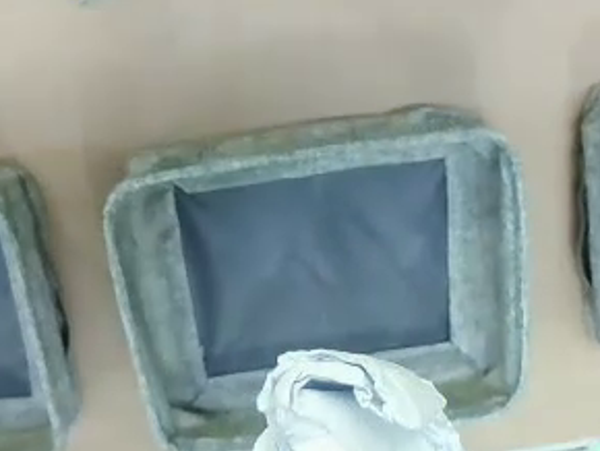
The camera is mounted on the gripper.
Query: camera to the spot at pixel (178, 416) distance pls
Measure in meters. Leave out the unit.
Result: 0.578
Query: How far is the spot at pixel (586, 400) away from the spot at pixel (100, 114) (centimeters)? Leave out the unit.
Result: 48.2
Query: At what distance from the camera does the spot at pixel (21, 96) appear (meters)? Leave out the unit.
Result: 0.539
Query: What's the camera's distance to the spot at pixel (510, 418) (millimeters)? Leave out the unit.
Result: 636
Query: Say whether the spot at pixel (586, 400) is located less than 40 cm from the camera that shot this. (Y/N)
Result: N
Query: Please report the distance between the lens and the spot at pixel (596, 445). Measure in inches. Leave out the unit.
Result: 32.0
